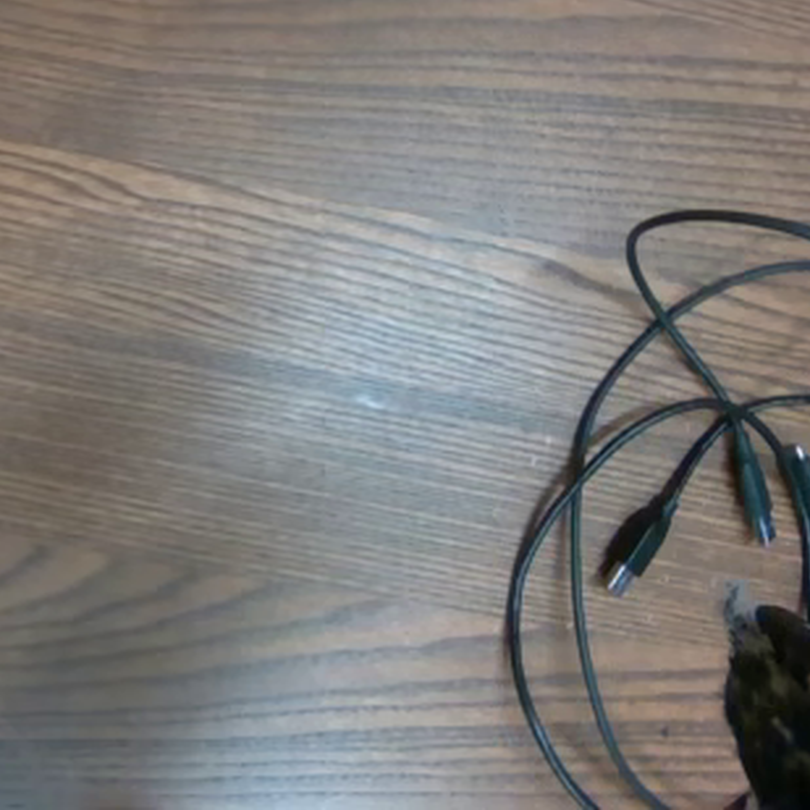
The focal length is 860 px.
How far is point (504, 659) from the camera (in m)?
0.364
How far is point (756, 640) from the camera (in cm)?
9.3
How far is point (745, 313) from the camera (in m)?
0.386
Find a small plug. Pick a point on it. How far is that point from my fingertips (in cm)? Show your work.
Where the fingertips would meet: at (319, 641), depth: about 9.5 cm
Small plug: at (643, 530), depth: about 36.8 cm
Ahead = object depth - fingertip depth = 36.8 - 9.5 = 27.3 cm
Right of the fingertips: about 13.7 cm
Down from the fingertips: about 4.9 cm
Straight-line distance = sqrt(ahead^2 + right^2 + down^2) = sqrt(27.3^2 + 13.7^2 + 4.9^2) = 30.9 cm
